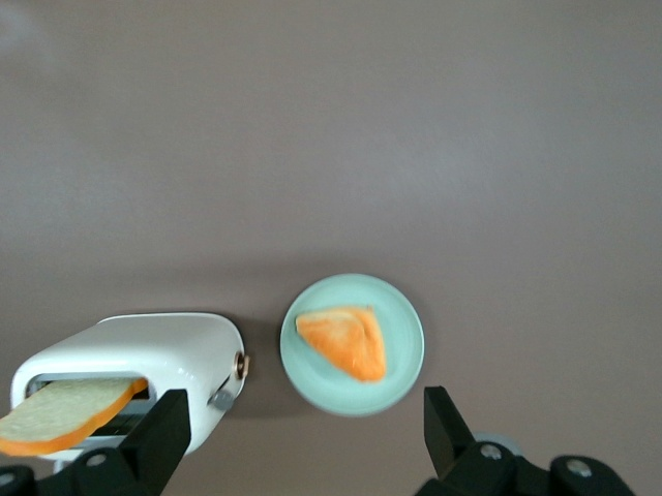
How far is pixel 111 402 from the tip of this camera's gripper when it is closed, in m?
0.354

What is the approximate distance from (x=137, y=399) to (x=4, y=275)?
34.3 cm

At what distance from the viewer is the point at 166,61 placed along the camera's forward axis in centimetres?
55.3

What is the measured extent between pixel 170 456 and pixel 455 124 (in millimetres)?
523

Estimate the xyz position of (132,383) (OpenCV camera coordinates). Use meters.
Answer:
(-0.224, 0.150, 0.437)

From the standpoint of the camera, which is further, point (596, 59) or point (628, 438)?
point (628, 438)

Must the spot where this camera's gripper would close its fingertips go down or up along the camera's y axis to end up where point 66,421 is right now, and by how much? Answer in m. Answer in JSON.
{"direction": "down", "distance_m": 0.114}

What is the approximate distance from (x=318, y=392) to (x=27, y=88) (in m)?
0.604

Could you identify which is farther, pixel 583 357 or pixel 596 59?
pixel 583 357

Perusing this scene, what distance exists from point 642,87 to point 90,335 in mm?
783

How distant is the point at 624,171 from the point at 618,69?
13.3cm

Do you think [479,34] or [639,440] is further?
[639,440]

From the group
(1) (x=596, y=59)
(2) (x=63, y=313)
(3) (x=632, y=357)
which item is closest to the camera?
(1) (x=596, y=59)

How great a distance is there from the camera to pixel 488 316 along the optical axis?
0.562m

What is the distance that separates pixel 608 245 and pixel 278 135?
47.9 centimetres

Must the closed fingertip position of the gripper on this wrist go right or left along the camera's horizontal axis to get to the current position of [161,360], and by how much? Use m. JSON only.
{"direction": "left", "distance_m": 0.179}

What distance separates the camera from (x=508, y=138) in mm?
536

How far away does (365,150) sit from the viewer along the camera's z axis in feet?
1.801

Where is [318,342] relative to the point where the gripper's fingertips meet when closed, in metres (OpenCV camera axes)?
(-0.014, 0.073, 0.383)

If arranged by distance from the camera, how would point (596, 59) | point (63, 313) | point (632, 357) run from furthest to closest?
point (63, 313) > point (632, 357) > point (596, 59)

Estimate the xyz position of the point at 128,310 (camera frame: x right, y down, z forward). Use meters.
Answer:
(-0.309, 0.092, 0.591)

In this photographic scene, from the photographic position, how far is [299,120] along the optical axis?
21.66 inches

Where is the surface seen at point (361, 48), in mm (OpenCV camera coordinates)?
(35, -272, 536)

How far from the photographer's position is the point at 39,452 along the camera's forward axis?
1.179 feet

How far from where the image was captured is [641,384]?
55.9cm

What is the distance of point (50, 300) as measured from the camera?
1.957ft

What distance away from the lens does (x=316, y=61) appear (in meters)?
0.541
